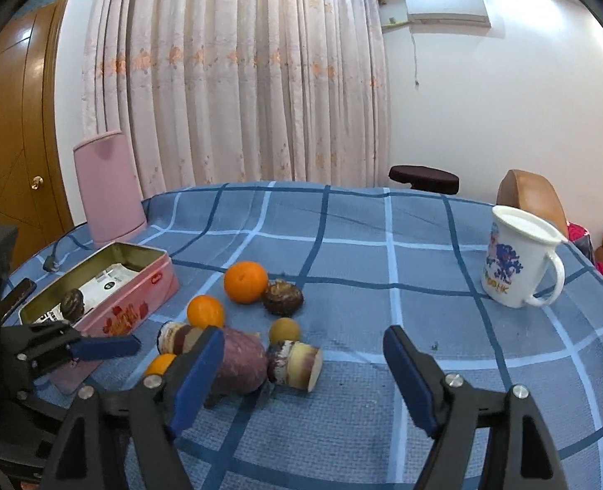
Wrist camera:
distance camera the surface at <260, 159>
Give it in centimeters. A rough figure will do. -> 144 cm
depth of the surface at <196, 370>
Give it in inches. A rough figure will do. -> 3 in
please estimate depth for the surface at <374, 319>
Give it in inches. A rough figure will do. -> 9 in
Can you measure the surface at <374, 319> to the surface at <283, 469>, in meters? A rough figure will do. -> 0.15 m
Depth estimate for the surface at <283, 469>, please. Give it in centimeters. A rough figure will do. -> 11 cm
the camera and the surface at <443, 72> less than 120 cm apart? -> no
